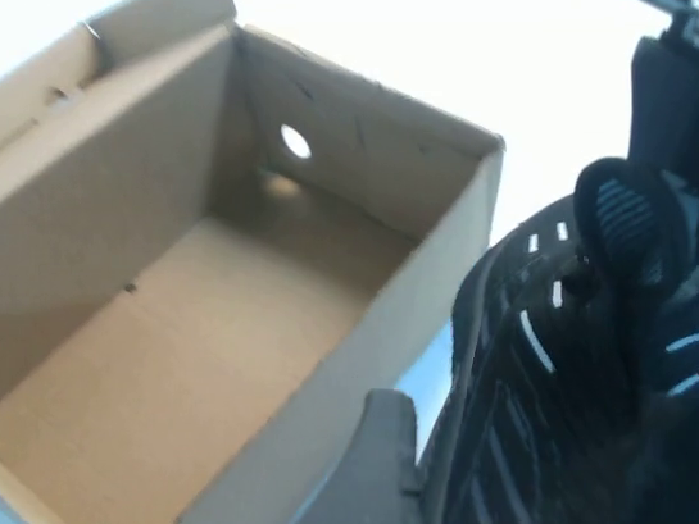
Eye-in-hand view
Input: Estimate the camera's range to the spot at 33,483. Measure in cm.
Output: About 49.1 cm
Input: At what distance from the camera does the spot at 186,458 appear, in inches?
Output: About 19.4 in
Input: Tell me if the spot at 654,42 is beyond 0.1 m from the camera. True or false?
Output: True
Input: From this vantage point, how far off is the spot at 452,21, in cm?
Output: About 77.0 cm
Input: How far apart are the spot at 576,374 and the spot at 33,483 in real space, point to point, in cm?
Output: About 38.9 cm
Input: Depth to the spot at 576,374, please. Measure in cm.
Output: About 22.8 cm
